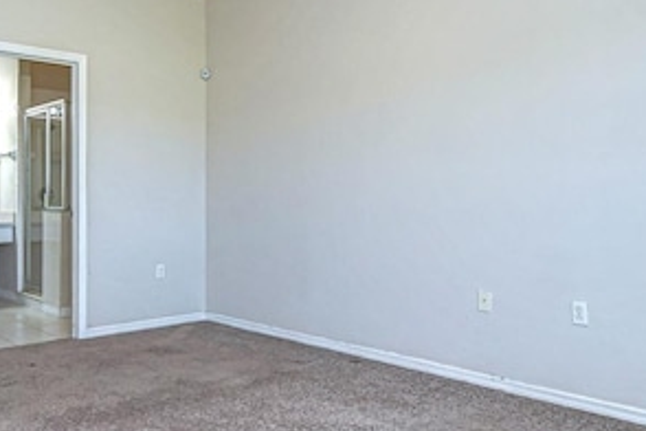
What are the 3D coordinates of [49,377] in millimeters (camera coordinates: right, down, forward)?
(-1604, 944, 4010)

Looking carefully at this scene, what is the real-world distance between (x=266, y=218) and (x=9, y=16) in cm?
235

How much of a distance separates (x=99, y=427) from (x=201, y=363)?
1.25m

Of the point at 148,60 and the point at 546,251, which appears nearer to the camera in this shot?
the point at 546,251

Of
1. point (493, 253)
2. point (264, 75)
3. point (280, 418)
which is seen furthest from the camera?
point (264, 75)

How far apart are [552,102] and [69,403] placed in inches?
120

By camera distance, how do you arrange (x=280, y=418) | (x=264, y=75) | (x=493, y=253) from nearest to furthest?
1. (x=280, y=418)
2. (x=493, y=253)
3. (x=264, y=75)

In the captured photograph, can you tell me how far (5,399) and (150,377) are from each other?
845 millimetres

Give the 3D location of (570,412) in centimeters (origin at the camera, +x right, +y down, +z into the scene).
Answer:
(123, 99, 391)

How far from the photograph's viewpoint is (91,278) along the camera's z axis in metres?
5.03

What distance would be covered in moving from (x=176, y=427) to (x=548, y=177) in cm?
239

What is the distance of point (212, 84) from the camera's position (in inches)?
223

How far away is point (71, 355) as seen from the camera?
4519mm

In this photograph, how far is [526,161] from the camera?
415 cm

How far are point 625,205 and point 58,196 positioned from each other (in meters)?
4.07

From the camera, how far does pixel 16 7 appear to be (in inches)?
175

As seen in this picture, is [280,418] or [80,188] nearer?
[280,418]

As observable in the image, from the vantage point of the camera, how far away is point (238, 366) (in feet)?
14.7

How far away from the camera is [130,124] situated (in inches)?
206

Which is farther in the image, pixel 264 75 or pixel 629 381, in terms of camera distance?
pixel 264 75

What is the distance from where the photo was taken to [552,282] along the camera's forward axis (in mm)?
4099

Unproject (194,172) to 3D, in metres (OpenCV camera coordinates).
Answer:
(-1.06, -0.35, 5.67)

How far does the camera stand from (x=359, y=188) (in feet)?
15.8
